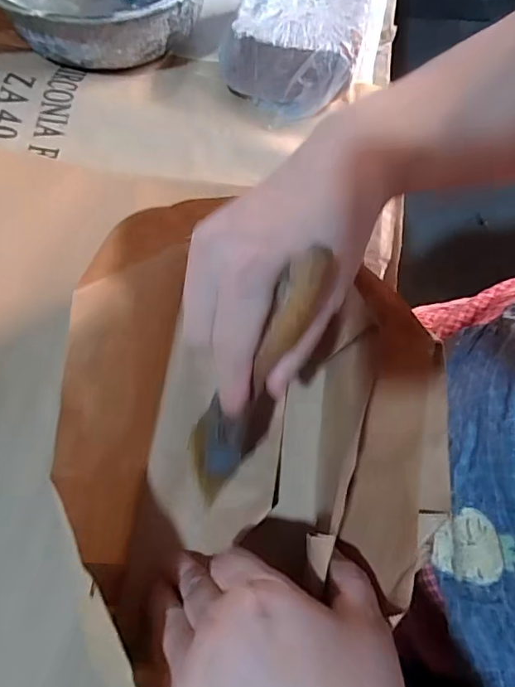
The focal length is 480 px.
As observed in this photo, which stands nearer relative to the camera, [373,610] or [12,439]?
[373,610]

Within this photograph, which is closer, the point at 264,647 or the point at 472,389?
the point at 264,647

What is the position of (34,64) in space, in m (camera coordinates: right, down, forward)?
(-0.206, -0.262, 0.434)

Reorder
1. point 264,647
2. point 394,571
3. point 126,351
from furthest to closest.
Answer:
1. point 126,351
2. point 394,571
3. point 264,647

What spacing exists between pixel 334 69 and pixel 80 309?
0.982 ft

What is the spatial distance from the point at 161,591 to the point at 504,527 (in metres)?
0.192

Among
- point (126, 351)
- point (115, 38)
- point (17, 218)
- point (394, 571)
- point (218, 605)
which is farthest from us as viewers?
point (115, 38)

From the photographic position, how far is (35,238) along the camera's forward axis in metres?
0.339

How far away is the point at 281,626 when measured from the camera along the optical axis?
19.3 centimetres

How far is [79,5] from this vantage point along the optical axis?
462mm

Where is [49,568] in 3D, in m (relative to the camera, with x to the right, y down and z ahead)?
(-0.116, 0.124, 0.285)

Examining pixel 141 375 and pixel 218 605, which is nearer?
pixel 218 605

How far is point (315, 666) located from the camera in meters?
0.184

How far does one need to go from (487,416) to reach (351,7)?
37.2 centimetres

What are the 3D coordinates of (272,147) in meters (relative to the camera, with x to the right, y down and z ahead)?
(0.015, -0.173, 0.409)

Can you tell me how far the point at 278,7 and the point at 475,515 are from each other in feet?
1.397

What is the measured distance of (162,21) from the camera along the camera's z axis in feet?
1.322

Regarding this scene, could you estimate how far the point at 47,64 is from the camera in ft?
1.459

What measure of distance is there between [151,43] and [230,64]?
0.243 ft

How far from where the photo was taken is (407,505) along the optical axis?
24.0 centimetres

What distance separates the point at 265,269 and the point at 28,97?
0.363m

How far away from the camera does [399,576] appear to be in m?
0.229

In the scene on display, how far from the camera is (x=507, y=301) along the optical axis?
0.391 metres
